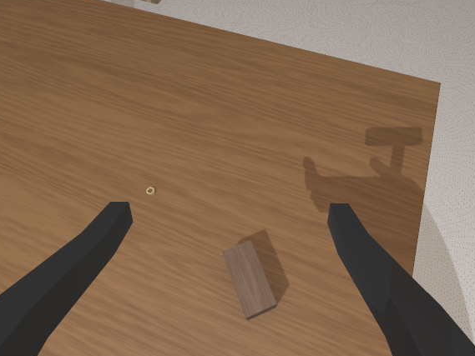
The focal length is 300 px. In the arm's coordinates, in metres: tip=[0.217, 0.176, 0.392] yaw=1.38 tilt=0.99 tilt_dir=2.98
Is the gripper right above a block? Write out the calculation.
Block: pixel (249, 280)
Going straight down, the gripper lands at: (253, 293)
Offset right in the picture ~ -0.006 m
Offset up in the picture ~ 0.017 m
Picture right, in the arm's axes = (cos(yaw), sin(yaw)) = (cos(1.38), sin(1.38)) = (0.190, 0.982)
Picture up, in the arm's axes = (-sin(yaw), cos(yaw)) = (-0.982, 0.190)
Move = offset right * picture right + offset up * picture up = -0.006 * (0.190, 0.982) + 0.017 * (-0.982, 0.190) = (-0.018, -0.003) m
Goal = tip + move = (0.217, 0.176) + (-0.018, -0.003) = (0.199, 0.173) m
Length of the move = sqrt((-0.018)**2 + (-0.003)**2) = 0.018 m
Lined up (within 0.02 m)? 0.018 < 0.02, so yes
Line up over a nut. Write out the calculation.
Nut: pixel (150, 193)
Going straight down, the gripper lands at: (253, 293)
Offset right in the picture ~ -0.181 m
Offset up in the picture ~ 0.168 m
Picture right, in the arm's axes = (cos(yaw), sin(yaw)) = (cos(1.38), sin(1.38)) = (0.190, 0.982)
Picture up, in the arm's axes = (-sin(yaw), cos(yaw)) = (-0.982, 0.190)
Move = offset right * picture right + offset up * picture up = -0.181 * (0.190, 0.982) + 0.168 * (-0.982, 0.190) = (-0.199, -0.146) m
Goal = tip + move = (0.217, 0.176) + (-0.199, -0.146) = (0.018, 0.030) m
Length of the move = sqrt((-0.199)**2 + (-0.146)**2) = 0.247 m
Lined up already (within 0.02 m)? 0.247 >= 0.02, so no
